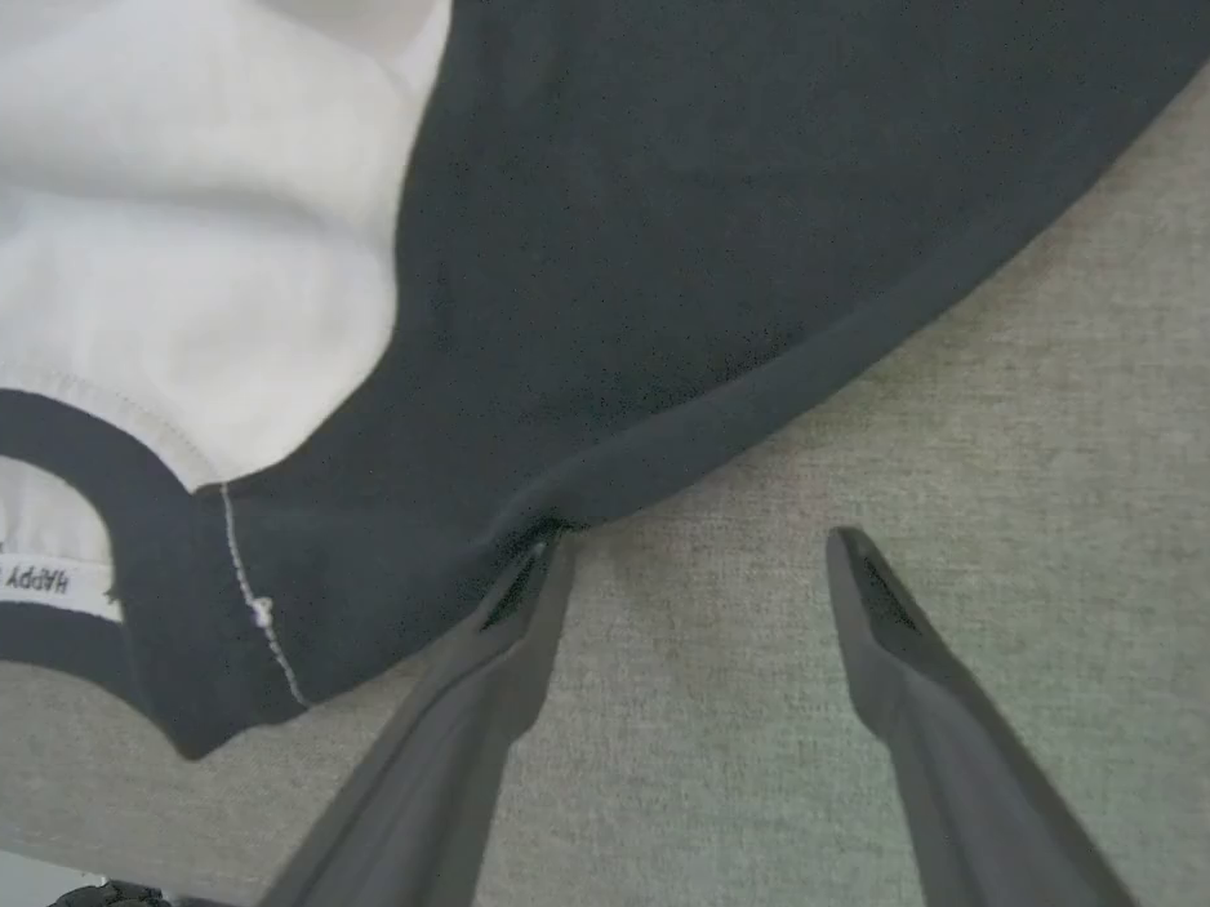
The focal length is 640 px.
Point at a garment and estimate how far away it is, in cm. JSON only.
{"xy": [724, 182], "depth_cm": 10.9}
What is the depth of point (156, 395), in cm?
11.8
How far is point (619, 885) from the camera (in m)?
0.114
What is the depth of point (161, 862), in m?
0.126
